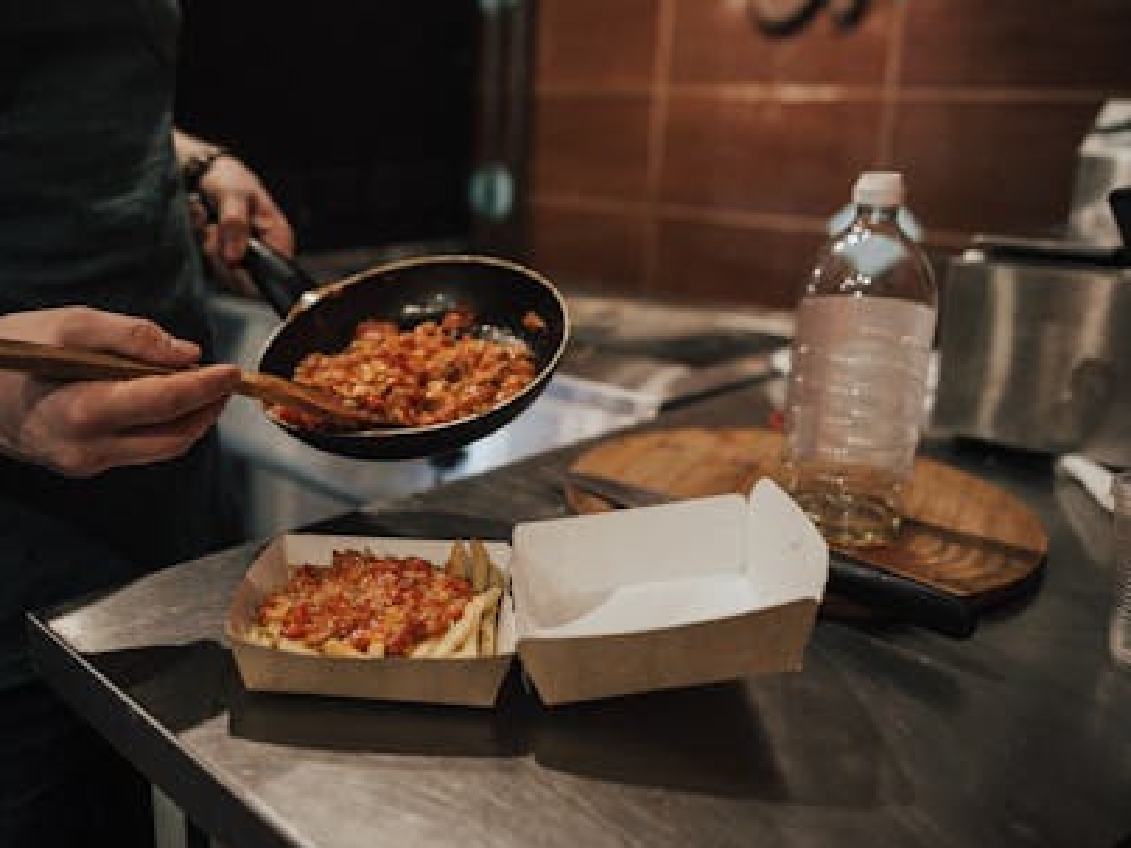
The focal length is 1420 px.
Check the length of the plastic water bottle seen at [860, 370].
About 25.3 cm

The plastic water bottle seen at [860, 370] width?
About 9.2 cm

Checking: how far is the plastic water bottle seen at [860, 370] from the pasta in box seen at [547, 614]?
About 34.8 cm

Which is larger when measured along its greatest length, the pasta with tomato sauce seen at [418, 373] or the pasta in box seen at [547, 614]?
The pasta in box

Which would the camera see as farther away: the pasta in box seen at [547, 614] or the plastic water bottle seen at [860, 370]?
The plastic water bottle

